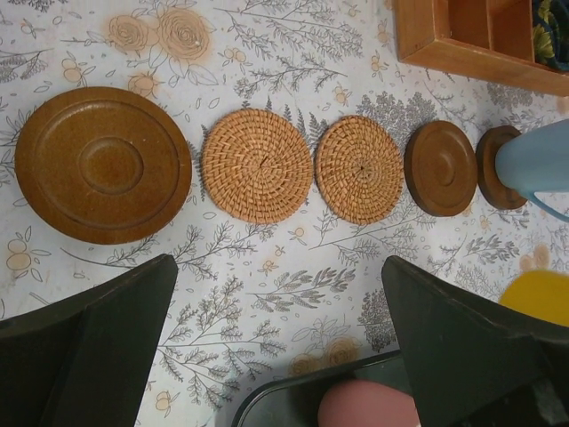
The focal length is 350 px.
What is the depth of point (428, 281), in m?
0.111
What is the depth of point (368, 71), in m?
0.356
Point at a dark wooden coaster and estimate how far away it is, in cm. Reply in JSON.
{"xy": [441, 173], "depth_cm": 39.0}
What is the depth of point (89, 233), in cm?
22.8
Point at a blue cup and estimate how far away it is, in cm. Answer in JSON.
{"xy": [532, 164], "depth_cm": 38.5}
